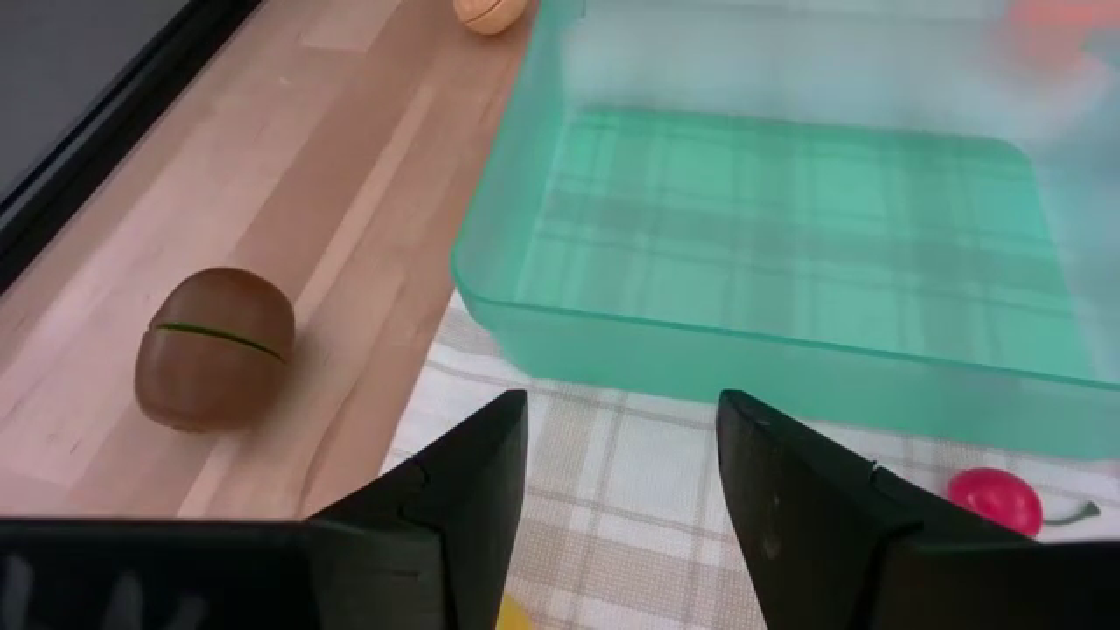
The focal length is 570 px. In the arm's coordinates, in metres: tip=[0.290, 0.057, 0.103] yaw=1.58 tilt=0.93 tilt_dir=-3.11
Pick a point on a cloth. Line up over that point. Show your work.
Cloth: at (627, 559)
Spot straight below the gripper: (605, 544)
Gap right in the picture ~ 0.008 m
Gap up in the picture ~ -0.005 m
Picture right, in the arm's axes = (cos(yaw), sin(yaw)) = (cos(1.58), sin(1.58)) = (-0.009, 1.000)
Picture up, in the arm's axes = (-sin(yaw), cos(yaw)) = (-1.000, -0.009)
Move = gap right * picture right + gap up * picture up = 0.008 * (-0.009, 1.000) + (-0.005) * (-1.000, -0.009) = (0.005, 0.008) m
New position = tip + move = (0.290, 0.057) + (0.005, 0.008) = (0.295, 0.065) m
Length of the move = sqrt(0.005**2 + 0.008**2) = 0.009 m
Lined up before the move (within 0.02 m)? 0.009 < 0.02, so yes
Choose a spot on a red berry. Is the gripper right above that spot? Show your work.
Red berry: at (989, 490)
Spot straight below the gripper: (605, 544)
Gap right in the picture ~ 0.134 m
Gap up in the picture ~ 0.014 m
Picture right, in the arm's axes = (cos(yaw), sin(yaw)) = (cos(1.58), sin(1.58)) = (-0.009, 1.000)
Picture up, in the arm's axes = (-sin(yaw), cos(yaw)) = (-1.000, -0.009)
Move = gap right * picture right + gap up * picture up = 0.134 * (-0.009, 1.000) + 0.014 * (-1.000, -0.009) = (-0.015, 0.134) m
New position = tip + move = (0.290, 0.057) + (-0.015, 0.134) = (0.275, 0.191) m
Length of the move = sqrt((-0.015)**2 + 0.134**2) = 0.135 m
Lined up (within 0.02 m)? 0.135 >= 0.02, so no
